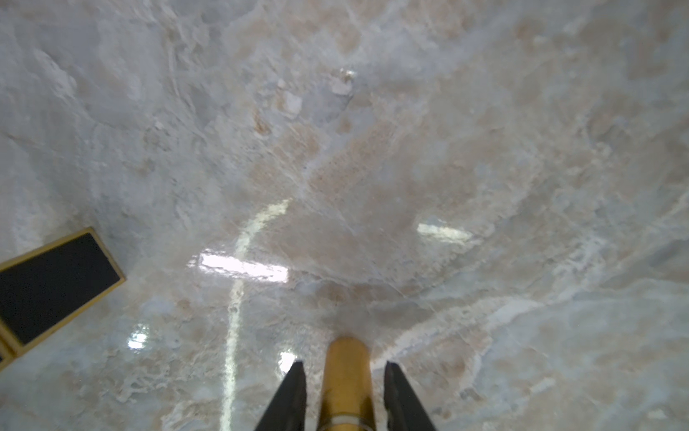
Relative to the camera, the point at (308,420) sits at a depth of 5.0 inches.
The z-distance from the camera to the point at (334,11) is 3.2 inches.
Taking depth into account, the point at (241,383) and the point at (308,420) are 1.4 inches apart.
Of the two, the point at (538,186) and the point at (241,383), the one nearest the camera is the point at (538,186).
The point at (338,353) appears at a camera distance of 4.2 inches.
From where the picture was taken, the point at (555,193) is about 3.7 inches away.
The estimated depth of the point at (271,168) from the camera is 3.8 inches.
